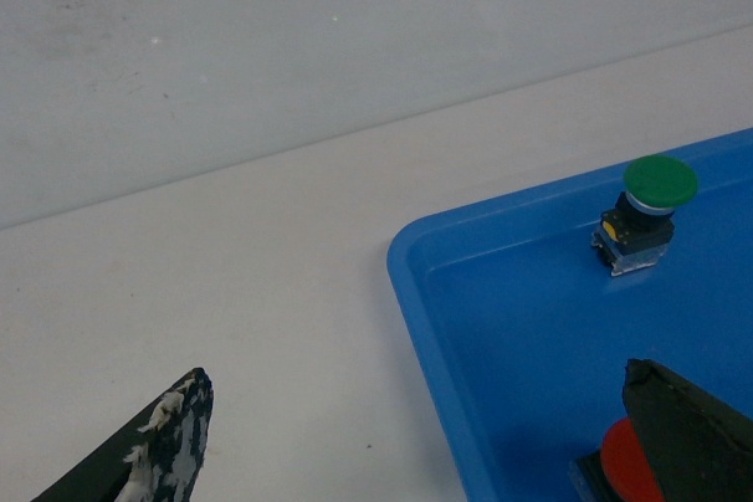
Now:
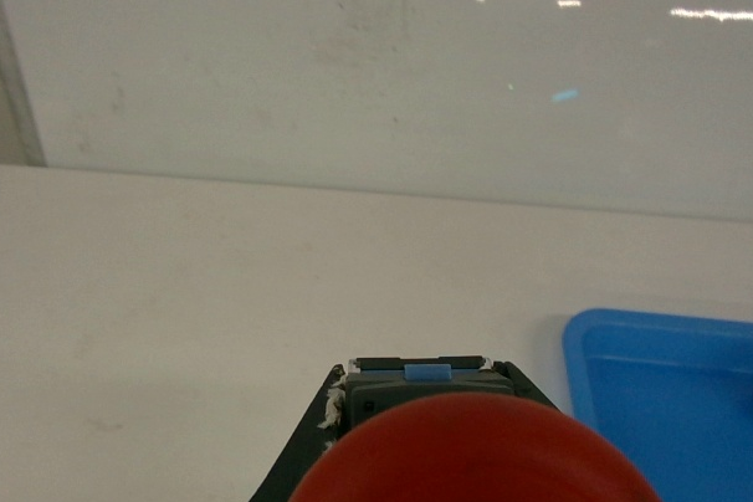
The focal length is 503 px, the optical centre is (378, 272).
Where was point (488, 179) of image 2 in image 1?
[294, 124]
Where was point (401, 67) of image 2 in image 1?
[143, 36]
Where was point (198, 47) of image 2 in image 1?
out of view
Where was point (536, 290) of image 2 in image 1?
[365, 221]
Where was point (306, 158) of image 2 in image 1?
[92, 169]
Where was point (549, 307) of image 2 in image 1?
[381, 234]
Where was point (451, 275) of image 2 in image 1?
[276, 237]
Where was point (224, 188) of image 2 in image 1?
[14, 232]
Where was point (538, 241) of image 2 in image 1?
[359, 170]
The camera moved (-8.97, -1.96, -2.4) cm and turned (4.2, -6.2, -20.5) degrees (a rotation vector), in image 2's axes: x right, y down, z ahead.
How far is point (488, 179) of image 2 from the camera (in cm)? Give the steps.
In image 1: (294, 124)
Lens distortion: small
With the camera's turn undone = (294, 124) rotated by (-4.2, 6.2, 20.5) degrees = (398, 154)
Parallax in x = 398 - 488 = -90 px
Pixels from centre = 398 - 378 = 20 px
Depth = (focal length * move right - pixels from centre * move ahead) / parallax = (503 * (-8.97) - 20 * (-2.4)) / (-90) = (-4511.91 - (-48)) / (-90) = -4463.91 / (-90) = 49.6 cm
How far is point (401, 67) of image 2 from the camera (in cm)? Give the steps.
In image 1: (143, 36)
Lens distortion: small
With the camera's turn undone = (143, 36) rotated by (-4.2, 6.2, 20.5) degrees = (295, 33)
Parallax in x = 295 - 401 = -106 px
Pixels from centre = 295 - 378 = -83 px
Depth = (focal length * move right - pixels from centre * move ahead) / parallax = (503 * (-8.97) - (-83) * (-2.4)) / (-106) = (-4511.91 - 199.2) / (-106) = -4711.11 / (-106) = 44.4 cm
